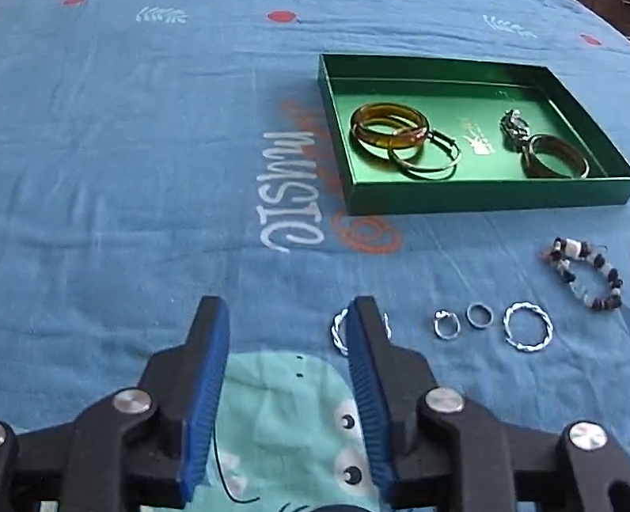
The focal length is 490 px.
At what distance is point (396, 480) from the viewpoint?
0.239 feet

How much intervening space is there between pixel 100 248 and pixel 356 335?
296 mm

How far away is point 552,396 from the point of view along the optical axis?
0.299 meters

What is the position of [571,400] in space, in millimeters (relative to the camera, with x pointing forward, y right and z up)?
(297, 178, -107)

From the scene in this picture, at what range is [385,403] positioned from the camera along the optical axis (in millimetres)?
85

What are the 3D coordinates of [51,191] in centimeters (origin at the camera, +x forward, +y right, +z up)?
(38.5, -23.4, 5.1)

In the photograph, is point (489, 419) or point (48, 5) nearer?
point (489, 419)

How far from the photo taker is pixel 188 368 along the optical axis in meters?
0.093

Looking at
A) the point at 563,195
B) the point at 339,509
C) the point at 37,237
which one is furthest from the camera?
the point at 563,195

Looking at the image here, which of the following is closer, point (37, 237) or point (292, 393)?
point (292, 393)

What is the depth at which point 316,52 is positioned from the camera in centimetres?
57.0

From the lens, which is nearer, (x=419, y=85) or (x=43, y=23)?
(x=419, y=85)

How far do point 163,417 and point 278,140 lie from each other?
15.41 inches

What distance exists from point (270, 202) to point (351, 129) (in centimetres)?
12.7

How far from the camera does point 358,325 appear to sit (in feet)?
0.364

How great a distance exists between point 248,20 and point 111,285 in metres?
0.469

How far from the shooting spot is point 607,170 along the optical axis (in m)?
0.448

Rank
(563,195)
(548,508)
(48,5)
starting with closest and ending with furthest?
(548,508) → (563,195) → (48,5)

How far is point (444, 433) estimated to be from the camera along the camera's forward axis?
0.257 feet

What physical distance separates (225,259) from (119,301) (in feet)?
0.275

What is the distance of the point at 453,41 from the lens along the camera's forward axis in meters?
0.639

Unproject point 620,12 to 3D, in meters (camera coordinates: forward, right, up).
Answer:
(1.515, 1.276, 0.930)

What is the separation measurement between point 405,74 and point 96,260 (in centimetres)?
39.2
